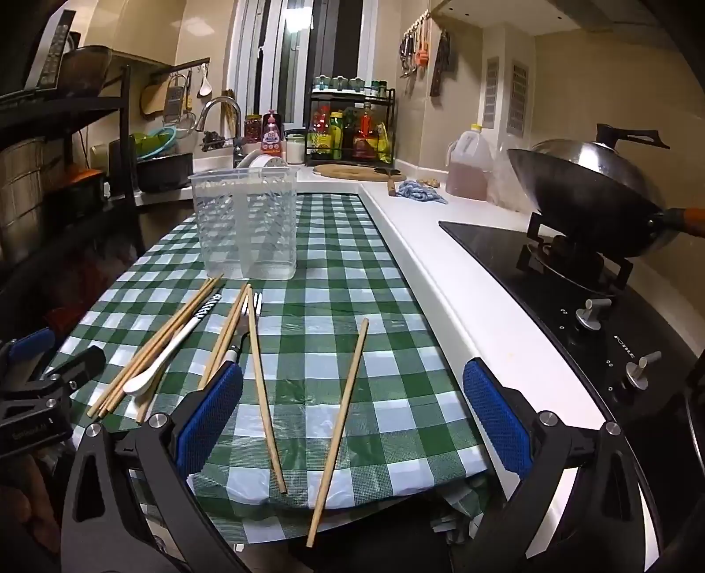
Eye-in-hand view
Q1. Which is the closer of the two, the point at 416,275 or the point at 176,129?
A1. the point at 416,275

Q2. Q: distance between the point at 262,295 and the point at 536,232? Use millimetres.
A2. 492 mm

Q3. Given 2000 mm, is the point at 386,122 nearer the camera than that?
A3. yes

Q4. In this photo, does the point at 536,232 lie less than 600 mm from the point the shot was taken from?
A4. yes

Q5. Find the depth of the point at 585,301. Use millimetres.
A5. 275 mm

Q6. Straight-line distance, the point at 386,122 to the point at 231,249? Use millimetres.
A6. 1146 mm

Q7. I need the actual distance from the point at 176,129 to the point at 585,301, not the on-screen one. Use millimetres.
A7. 1656 mm

